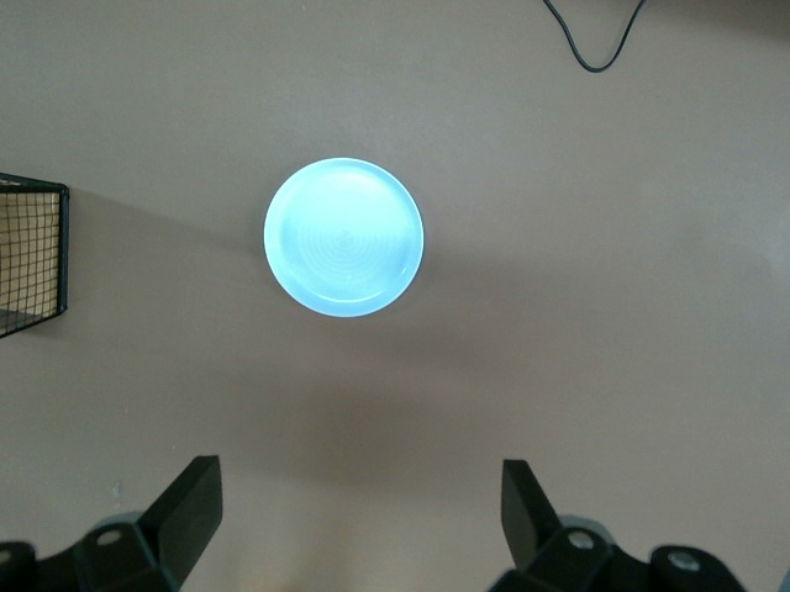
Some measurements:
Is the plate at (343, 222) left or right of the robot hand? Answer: left
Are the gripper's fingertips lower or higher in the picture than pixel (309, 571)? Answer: higher
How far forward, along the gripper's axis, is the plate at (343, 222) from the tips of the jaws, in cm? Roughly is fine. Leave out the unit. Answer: 42
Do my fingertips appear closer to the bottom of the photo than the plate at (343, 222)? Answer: yes
